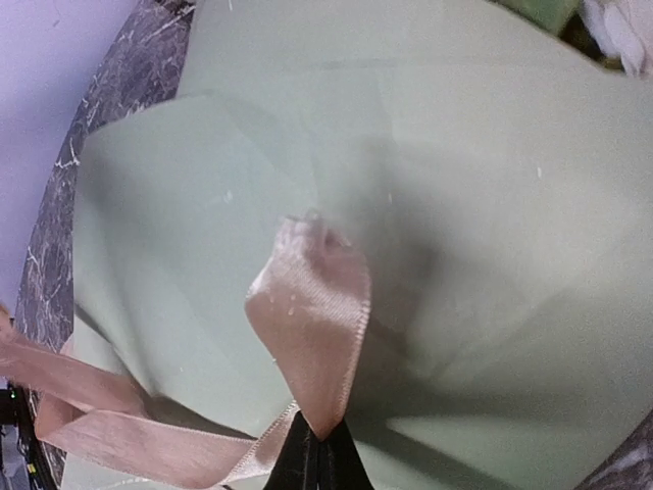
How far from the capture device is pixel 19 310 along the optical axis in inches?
18.27

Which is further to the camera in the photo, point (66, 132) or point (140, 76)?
point (66, 132)

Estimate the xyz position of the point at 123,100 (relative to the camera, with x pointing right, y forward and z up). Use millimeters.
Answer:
(-219, 332, 165)

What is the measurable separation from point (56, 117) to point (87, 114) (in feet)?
0.41

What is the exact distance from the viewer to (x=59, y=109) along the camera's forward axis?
0.46 metres

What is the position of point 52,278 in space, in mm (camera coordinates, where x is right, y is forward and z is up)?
(-337, 356, -41)

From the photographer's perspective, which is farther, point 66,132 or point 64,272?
point 66,132

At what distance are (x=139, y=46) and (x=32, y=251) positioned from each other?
38.1 centimetres

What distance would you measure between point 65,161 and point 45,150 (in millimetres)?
110

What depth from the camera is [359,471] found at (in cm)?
6.3

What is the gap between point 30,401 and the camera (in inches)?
14.49

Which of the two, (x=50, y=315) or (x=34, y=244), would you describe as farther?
(x=34, y=244)

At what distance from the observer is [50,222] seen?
0.41 metres

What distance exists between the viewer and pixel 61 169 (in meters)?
0.43

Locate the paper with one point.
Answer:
[459,153]

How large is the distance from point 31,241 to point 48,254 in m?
0.17

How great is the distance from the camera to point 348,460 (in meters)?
0.07

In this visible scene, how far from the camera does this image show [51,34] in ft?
1.33
